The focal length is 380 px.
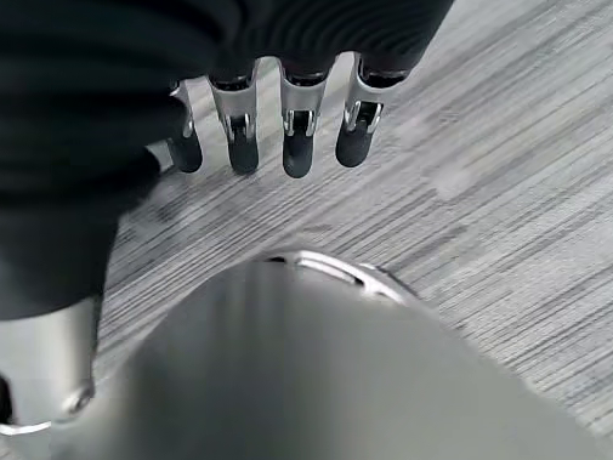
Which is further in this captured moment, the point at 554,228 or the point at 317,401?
the point at 554,228

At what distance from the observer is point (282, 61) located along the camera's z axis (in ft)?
0.294

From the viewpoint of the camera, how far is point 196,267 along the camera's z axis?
0.564 meters

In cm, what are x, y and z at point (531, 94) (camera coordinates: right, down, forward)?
(29.3, -17.7, 55.8)

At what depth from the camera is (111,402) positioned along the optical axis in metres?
0.141

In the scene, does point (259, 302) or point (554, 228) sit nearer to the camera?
point (259, 302)

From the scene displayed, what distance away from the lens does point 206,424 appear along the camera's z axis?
0.412 ft

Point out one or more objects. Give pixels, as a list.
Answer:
- grey striped floor (527, 170)

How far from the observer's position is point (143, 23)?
5.2cm

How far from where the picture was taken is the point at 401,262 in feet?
1.764

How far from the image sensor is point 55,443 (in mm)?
72

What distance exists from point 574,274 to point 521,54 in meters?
0.300

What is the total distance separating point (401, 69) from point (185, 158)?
0.089 meters

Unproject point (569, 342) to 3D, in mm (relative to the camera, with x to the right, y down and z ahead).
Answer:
(325, 142, 505)

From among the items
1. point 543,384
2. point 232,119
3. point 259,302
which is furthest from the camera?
point 543,384

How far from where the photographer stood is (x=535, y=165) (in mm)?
540

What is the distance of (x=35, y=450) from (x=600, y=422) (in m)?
0.612

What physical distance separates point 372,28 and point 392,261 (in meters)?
0.476
